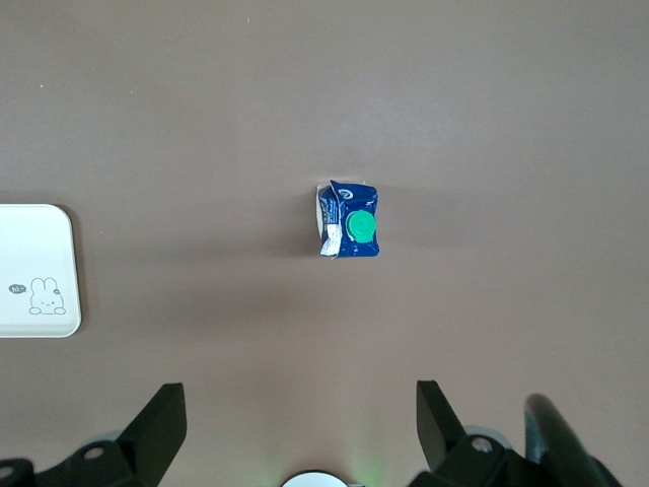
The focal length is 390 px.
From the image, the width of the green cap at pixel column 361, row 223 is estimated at 3.1 cm.
